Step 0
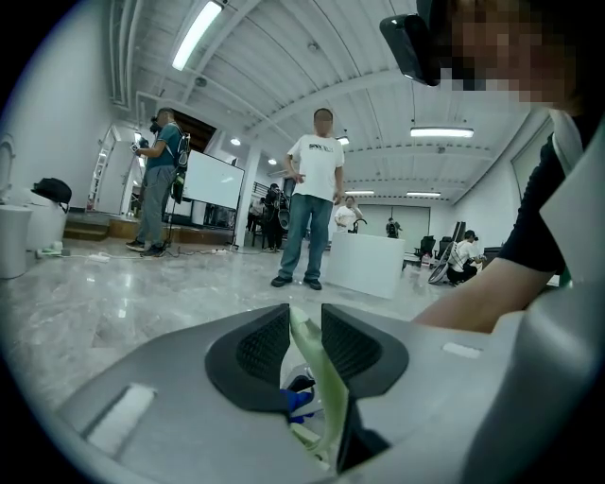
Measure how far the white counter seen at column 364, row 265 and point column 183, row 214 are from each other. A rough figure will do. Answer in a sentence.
In the real scene, the white counter seen at column 364, row 265 and point column 183, row 214 are separated by 3.8 m, point to point.
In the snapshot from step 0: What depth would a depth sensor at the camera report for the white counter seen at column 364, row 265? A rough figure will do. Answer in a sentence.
The image puts the white counter seen at column 364, row 265 at a depth of 1.3 m.
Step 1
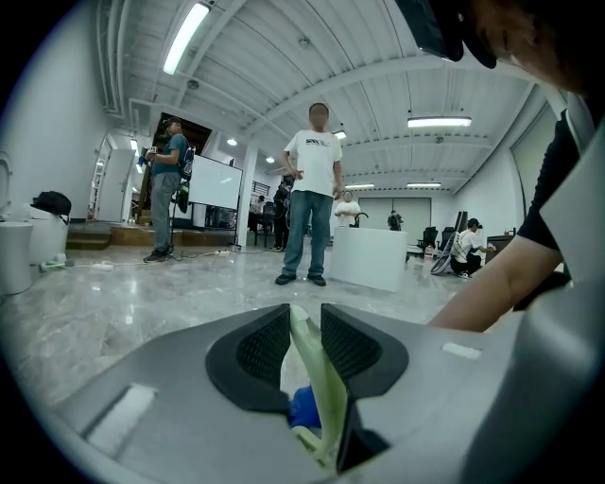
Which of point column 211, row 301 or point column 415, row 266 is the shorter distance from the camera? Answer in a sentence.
Measured from the camera, the closer of point column 211, row 301 and point column 415, row 266 is point column 211, row 301.
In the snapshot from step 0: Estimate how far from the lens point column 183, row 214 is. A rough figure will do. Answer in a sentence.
The camera is separated from point column 183, row 214 by 2.8 m.
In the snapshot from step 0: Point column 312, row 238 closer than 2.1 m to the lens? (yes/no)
Yes
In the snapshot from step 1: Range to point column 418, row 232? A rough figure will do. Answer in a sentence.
The distance from the camera to point column 418, row 232 is 4.2 m.
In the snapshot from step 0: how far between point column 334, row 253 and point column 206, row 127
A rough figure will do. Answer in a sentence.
Point column 334, row 253 and point column 206, row 127 sit about 3.9 m from each other.
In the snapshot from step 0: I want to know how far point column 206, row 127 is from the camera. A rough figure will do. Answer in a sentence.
The z-distance from the camera to point column 206, row 127 is 2.4 m.
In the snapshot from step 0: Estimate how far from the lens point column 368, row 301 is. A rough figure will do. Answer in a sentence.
Measured from the camera, point column 368, row 301 is 1.1 m away.
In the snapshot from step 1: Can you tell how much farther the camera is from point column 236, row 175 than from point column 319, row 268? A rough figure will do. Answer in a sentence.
Point column 236, row 175 is farther from the camera than point column 319, row 268 by 1.3 m.
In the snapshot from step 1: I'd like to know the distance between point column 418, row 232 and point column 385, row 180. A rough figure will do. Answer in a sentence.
The estimated distance from point column 385, row 180 to point column 418, row 232 is 2.2 m.
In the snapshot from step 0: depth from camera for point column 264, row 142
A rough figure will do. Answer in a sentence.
In camera coordinates, point column 264, row 142 has a depth of 3.3 m.
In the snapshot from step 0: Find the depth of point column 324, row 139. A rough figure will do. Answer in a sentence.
From where the picture was taken, point column 324, row 139 is about 1.2 m away.
